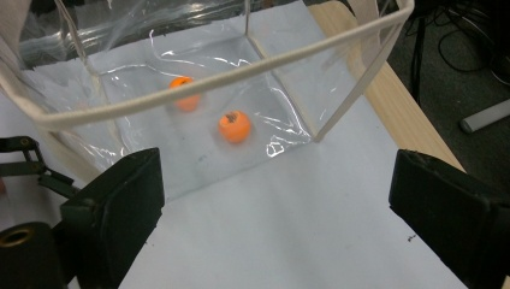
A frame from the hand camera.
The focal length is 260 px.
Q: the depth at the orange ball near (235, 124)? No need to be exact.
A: About 14 in
